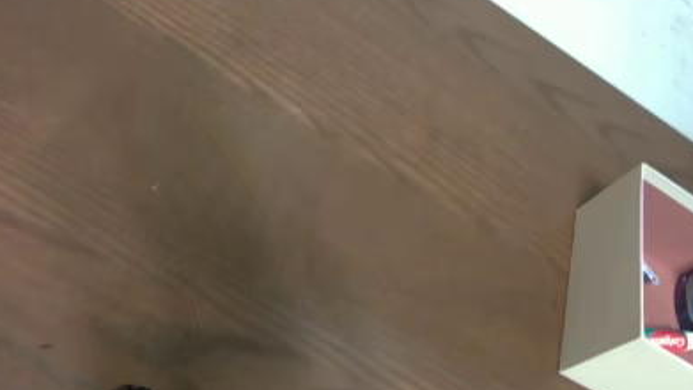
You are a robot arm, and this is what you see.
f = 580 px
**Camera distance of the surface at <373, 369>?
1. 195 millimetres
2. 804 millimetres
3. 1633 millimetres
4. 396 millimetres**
4. 396 millimetres

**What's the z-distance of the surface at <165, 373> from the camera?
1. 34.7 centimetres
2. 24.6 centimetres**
1. 34.7 centimetres

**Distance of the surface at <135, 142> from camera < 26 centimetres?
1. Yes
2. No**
2. No

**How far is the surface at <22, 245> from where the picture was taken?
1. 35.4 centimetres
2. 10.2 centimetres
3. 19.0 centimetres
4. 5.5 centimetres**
1. 35.4 centimetres

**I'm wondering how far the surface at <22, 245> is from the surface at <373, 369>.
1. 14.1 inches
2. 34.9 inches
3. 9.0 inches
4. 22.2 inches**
3. 9.0 inches

